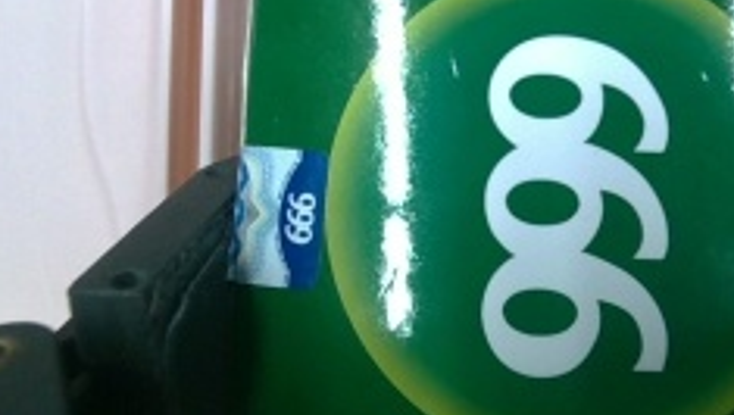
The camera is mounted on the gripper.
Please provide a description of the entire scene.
A glossy green box with large white numerals printed sideways inside a yellow-green ring fills most of the view, and a small blue and silver sticker is attached near its left edge. A dark gripper part is visible at the lower left, beside the box. The background is pale, with a brown vertical strip.
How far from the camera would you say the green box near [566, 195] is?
About 7.1 cm.
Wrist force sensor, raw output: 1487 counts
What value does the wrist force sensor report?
The wrist force sensor reports 1487 counts.
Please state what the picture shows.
The picture shows a shiny green box with large white numerals and a small blue and silver sticker, next to a dark gripper part.
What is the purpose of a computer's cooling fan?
A cooling fan moves air through the computer to keep its components from overheating.
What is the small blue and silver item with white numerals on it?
A sticker
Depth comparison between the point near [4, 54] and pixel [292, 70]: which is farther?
The point near [4, 54].
